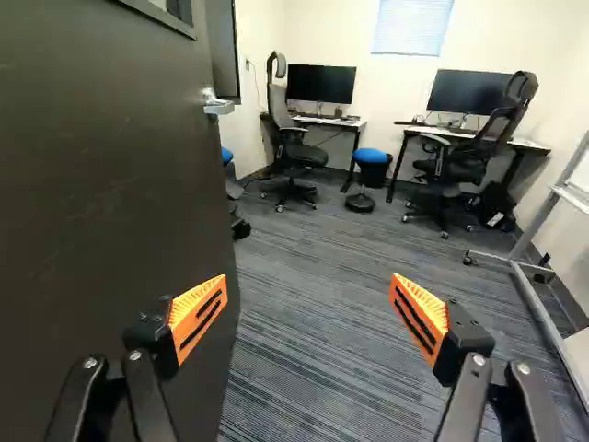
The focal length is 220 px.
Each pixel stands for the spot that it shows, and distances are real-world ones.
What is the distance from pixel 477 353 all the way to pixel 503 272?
6.810 feet

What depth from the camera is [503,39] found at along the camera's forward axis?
1.947 metres

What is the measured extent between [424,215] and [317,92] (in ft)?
6.100

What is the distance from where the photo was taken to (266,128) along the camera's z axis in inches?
111.61

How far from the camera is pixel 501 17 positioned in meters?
1.885

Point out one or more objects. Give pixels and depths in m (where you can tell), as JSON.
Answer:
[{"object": "door", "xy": [120, 184], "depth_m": 0.316}, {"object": "blue-topped stool", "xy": [370, 156], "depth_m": 1.976}, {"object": "handle", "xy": [217, 103]}]

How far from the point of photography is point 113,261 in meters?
0.315

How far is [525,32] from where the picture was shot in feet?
6.138

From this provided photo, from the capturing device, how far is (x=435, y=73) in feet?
7.383

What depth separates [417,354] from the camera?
1.071 metres

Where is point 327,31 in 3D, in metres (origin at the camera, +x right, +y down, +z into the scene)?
(0.275, -2.224, 2.418)

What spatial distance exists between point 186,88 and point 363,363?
1215 mm

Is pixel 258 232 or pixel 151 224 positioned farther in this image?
pixel 258 232

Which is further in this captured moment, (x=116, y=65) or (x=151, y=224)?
(x=151, y=224)

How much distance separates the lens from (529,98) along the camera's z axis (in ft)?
4.810

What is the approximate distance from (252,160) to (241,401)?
252.0 centimetres

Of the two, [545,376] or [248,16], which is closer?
[545,376]

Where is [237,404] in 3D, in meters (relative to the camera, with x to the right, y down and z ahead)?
(-0.258, 0.694, 0.867)
